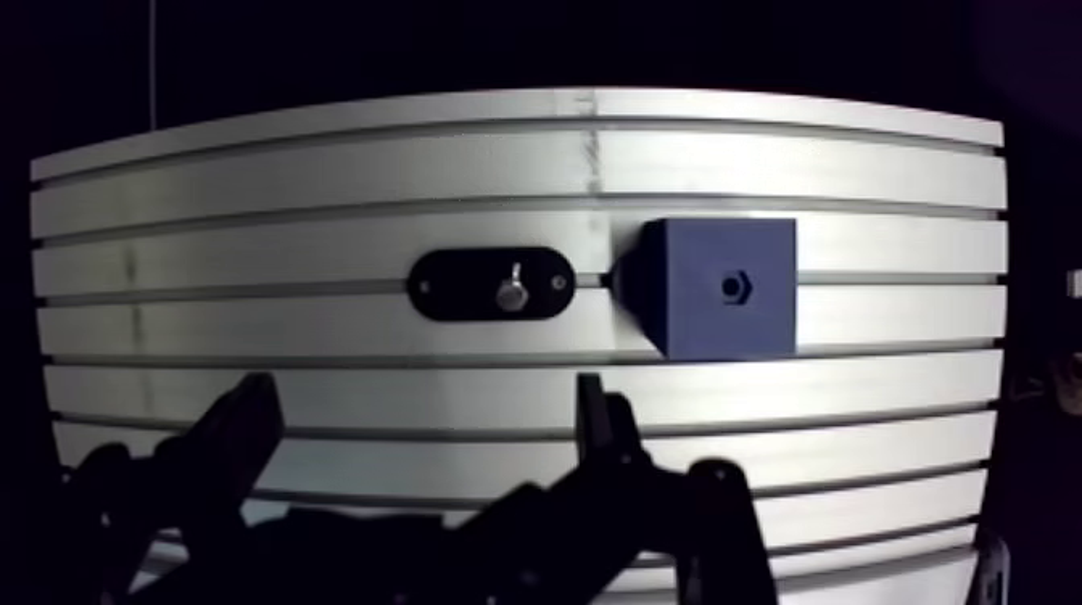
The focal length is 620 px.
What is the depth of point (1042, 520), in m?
1.39
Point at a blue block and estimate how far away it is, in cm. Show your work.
Position in the image: (704, 280)
Edges: (702, 219), (702, 359)
Size in the image = 359 - 219 = 140 px
Physical size: about 7.4 cm
Depth = focal length * physical size / size in the image = 620 * 7.4 / 140 = 32.8 cm
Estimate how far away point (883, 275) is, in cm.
38.6
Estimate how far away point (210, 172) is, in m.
0.39
